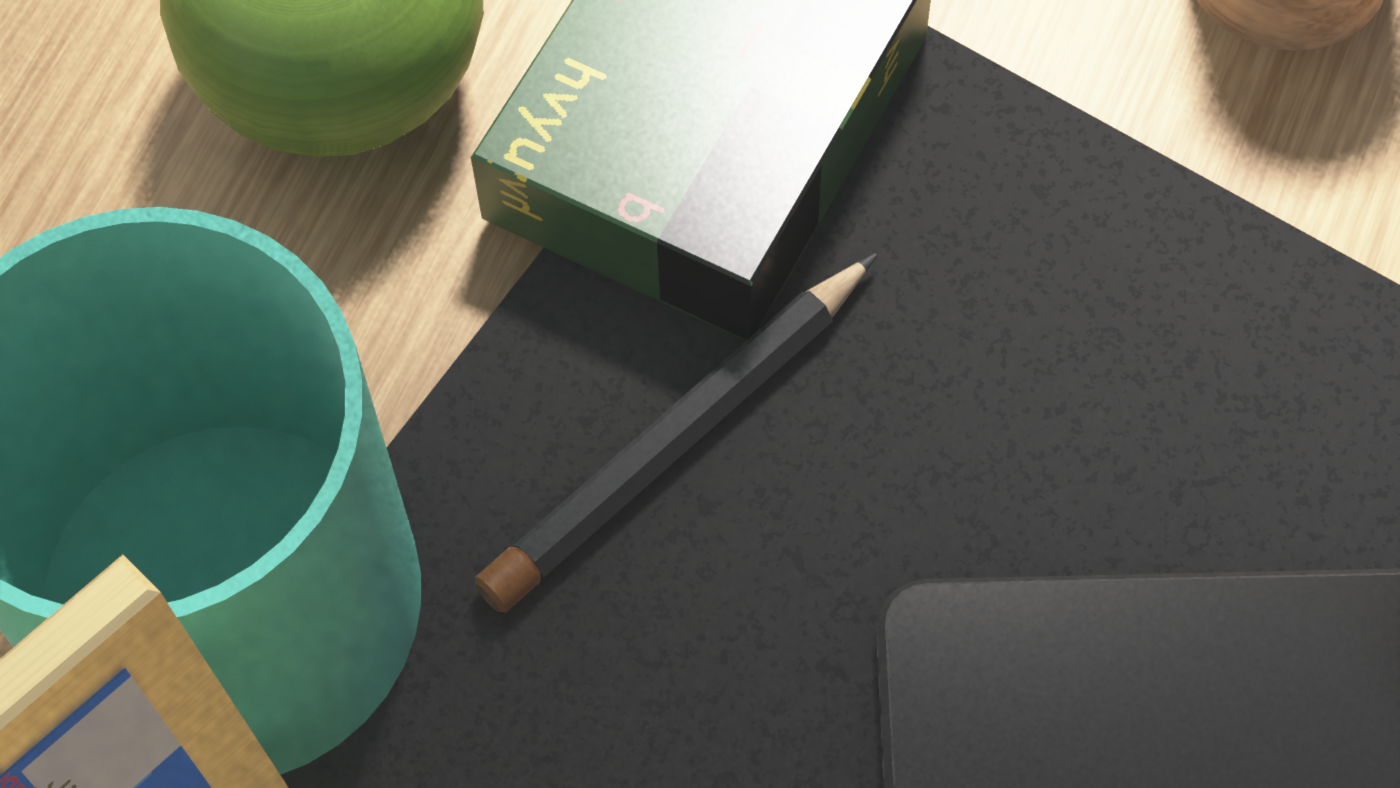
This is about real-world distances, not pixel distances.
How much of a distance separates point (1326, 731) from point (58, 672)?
0.29m

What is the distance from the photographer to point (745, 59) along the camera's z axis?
572 mm

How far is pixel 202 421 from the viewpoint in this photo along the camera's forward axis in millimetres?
560

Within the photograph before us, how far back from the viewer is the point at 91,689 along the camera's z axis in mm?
331

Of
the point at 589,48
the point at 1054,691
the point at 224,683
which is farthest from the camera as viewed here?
the point at 589,48

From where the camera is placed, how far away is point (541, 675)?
543mm

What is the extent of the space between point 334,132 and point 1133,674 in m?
0.20

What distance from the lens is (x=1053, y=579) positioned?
543 mm

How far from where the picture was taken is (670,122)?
1.854ft

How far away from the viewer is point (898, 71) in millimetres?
594

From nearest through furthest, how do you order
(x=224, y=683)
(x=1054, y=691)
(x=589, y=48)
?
1. (x=224, y=683)
2. (x=1054, y=691)
3. (x=589, y=48)

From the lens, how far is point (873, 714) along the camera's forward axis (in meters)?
0.54

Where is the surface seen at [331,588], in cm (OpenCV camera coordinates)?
(-6.7, 3.6, 47.8)

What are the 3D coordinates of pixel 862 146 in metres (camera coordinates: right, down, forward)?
(0.037, -0.056, 0.593)

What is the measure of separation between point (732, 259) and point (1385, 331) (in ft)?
0.48

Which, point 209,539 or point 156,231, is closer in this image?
point 156,231

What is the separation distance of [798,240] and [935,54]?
0.212ft

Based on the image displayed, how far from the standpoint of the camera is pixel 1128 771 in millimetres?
525

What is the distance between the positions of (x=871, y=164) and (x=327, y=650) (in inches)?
7.00

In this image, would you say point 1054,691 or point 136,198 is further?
point 136,198

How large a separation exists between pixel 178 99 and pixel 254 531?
11.4 cm

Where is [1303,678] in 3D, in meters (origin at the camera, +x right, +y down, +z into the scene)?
(0.123, 0.058, 0.532)
